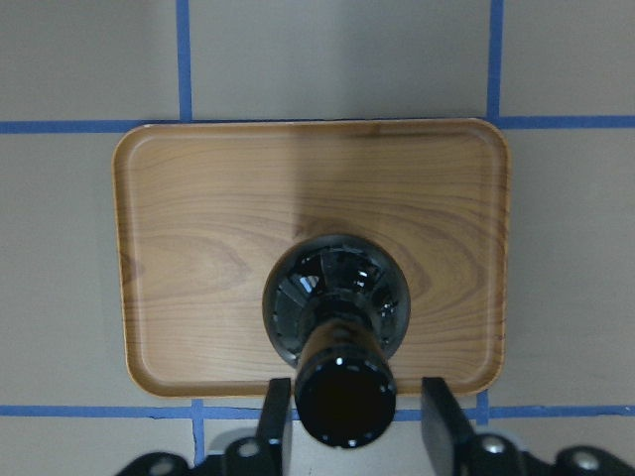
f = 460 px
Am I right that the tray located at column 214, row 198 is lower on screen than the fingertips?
No.
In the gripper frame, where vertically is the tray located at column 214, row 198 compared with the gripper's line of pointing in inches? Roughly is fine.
Nudge it 3 inches up.
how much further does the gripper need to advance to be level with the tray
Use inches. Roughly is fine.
Around 9 inches forward.
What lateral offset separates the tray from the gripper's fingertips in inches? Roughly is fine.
Approximately 4 inches left.
